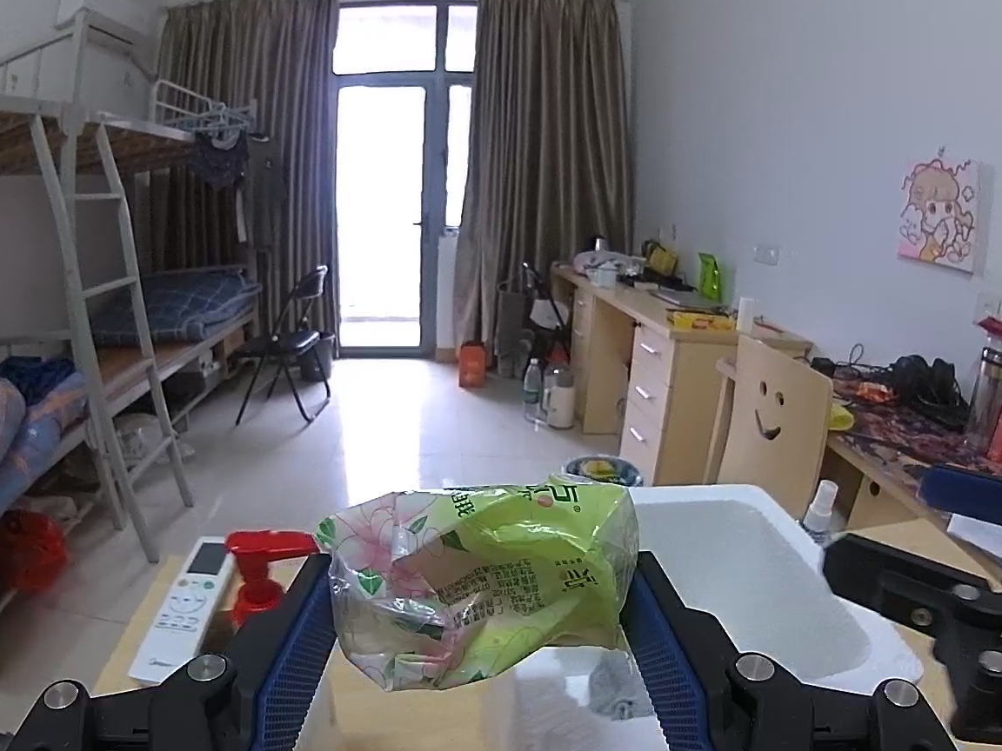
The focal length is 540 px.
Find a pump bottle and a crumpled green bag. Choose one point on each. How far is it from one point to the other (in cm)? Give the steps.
Pump bottle: pixel (258, 576), depth ≈ 18.4 cm
Crumpled green bag: pixel (484, 582), depth ≈ 10.4 cm
Difference across the image ≈ 8.8 cm
Depth difference = 18.4 - 10.4 = 8.0 cm
Straight-line distance = √(difference across the image² + depth difference²) = √(8.8² + 8.0²) = 11.9 cm
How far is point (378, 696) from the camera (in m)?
0.34
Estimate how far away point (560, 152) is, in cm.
322.5
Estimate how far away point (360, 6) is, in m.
2.88
